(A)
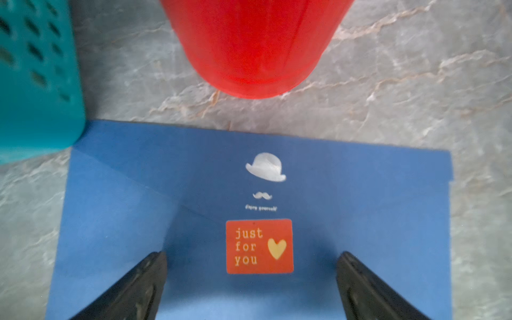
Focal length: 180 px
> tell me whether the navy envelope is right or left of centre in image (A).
left
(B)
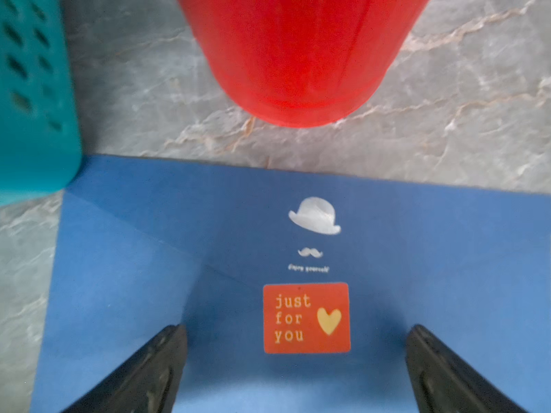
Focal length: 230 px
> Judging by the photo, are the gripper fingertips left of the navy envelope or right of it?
right
